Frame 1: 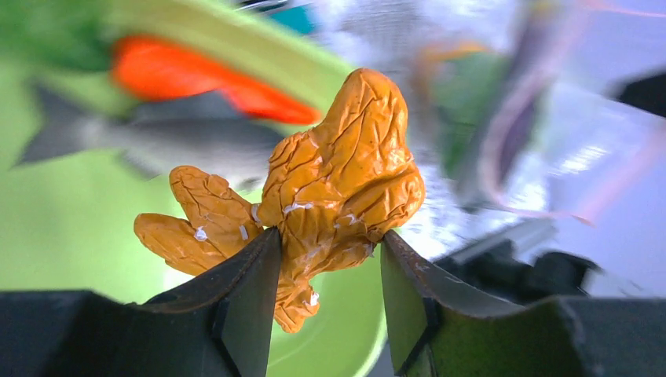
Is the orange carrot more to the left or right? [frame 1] Left.
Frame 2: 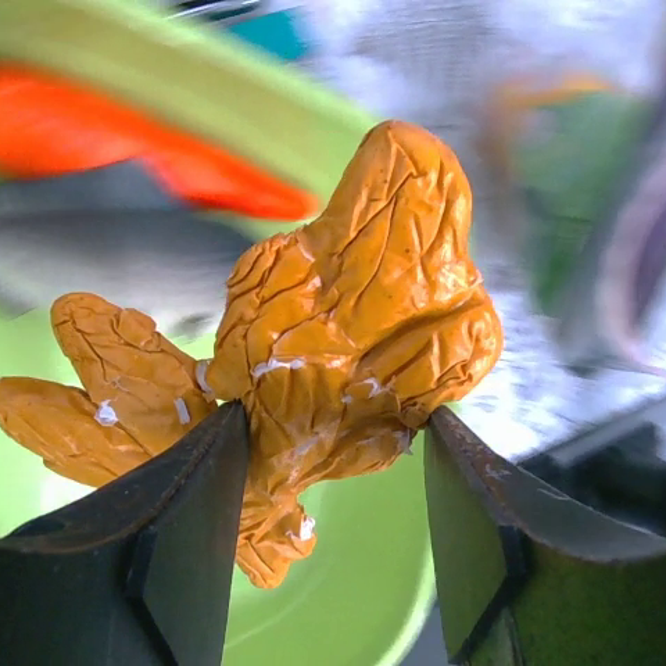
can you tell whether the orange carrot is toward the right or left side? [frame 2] Left.
